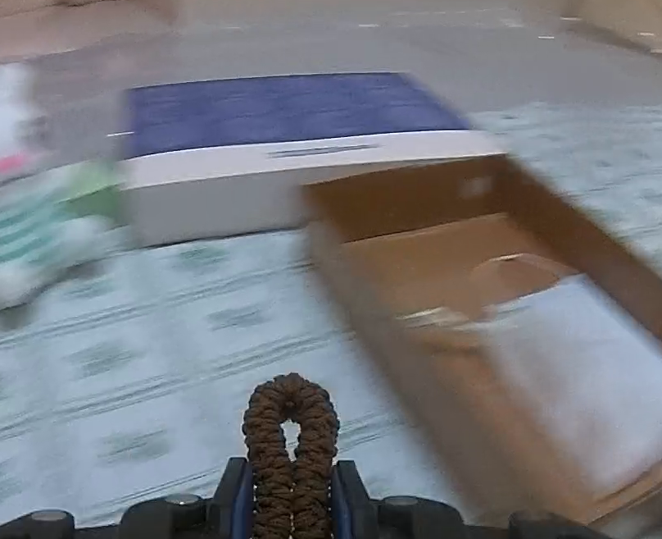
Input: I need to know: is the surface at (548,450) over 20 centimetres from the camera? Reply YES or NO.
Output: YES
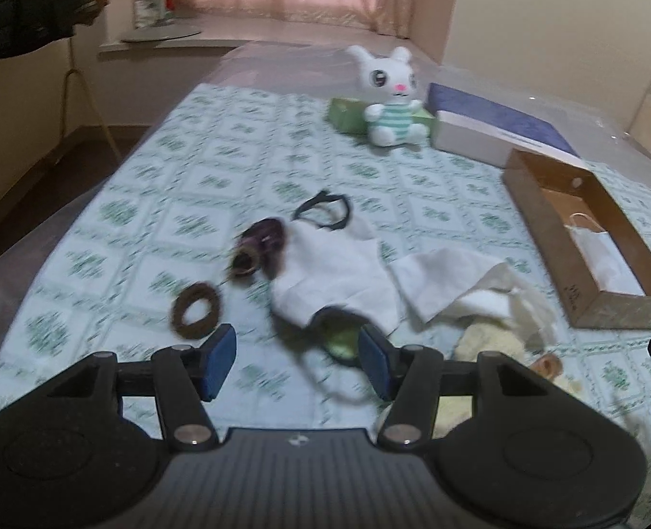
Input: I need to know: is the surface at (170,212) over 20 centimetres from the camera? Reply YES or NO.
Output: YES
